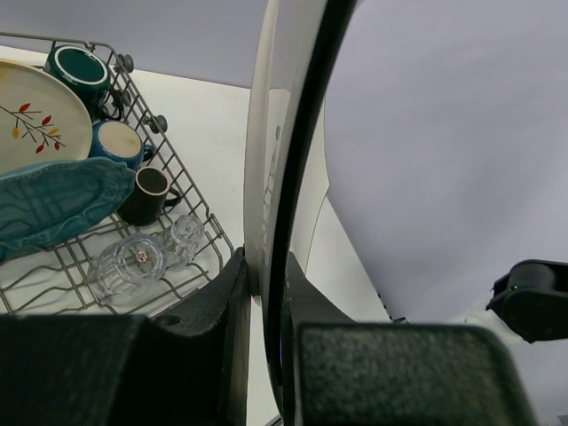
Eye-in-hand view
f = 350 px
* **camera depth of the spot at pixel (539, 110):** 25 in
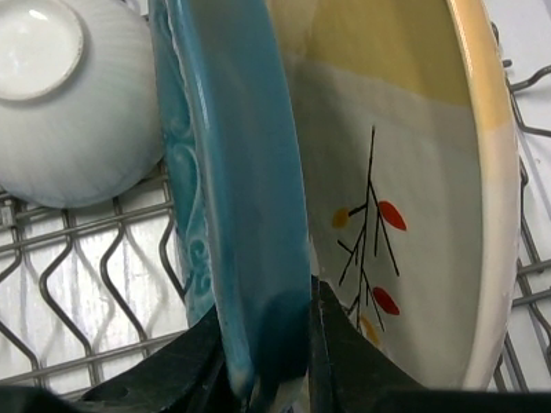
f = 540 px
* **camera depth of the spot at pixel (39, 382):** 11 in
